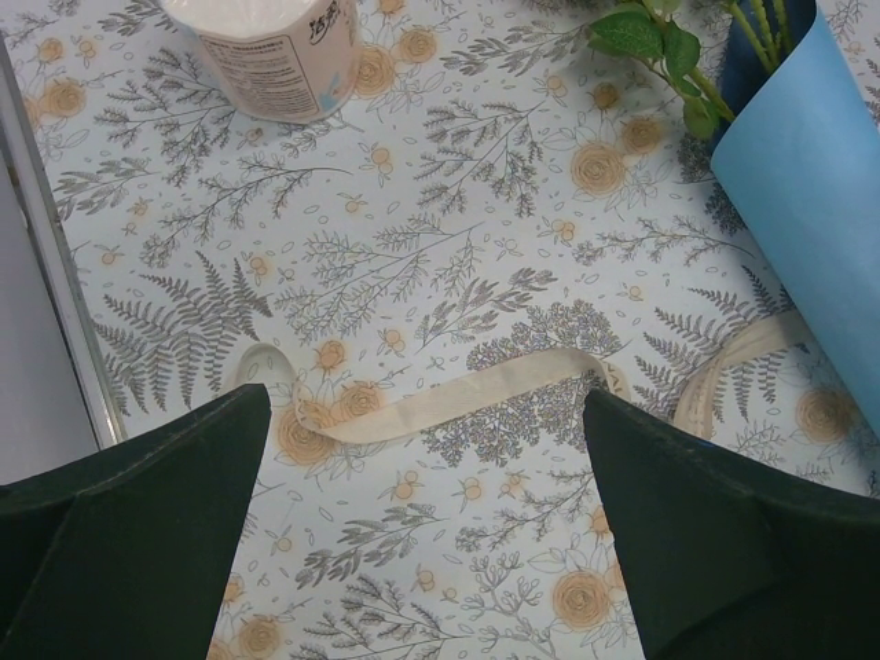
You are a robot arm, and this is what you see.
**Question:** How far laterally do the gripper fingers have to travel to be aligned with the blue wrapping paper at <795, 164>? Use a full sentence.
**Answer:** The off-center distance of the blue wrapping paper at <795, 164> from the gripper centerline is 0.21 m to the right.

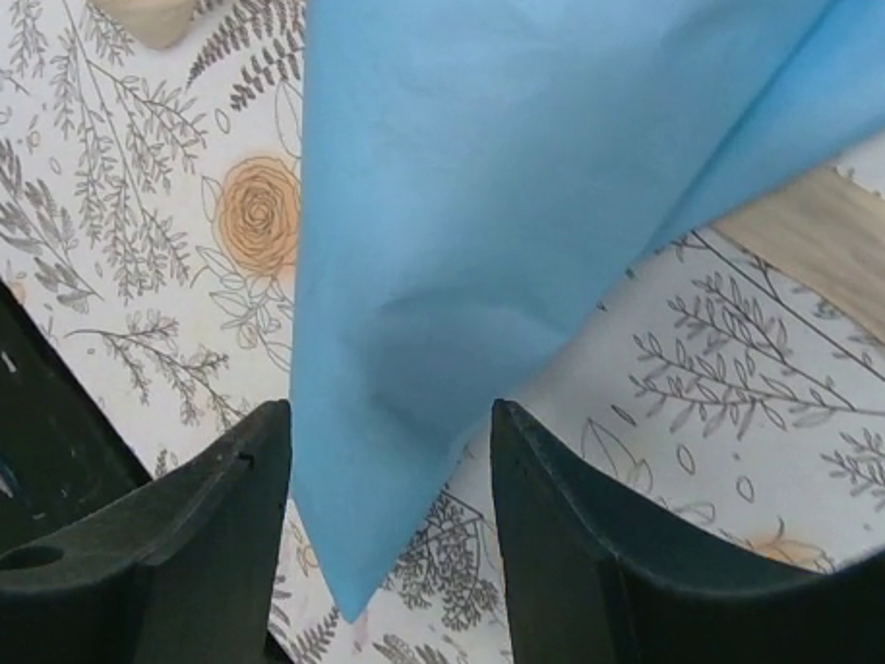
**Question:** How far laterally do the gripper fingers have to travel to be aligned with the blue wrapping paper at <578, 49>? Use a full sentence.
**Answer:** The off-center distance of the blue wrapping paper at <578, 49> from the gripper centerline is 0.03 m to the right.

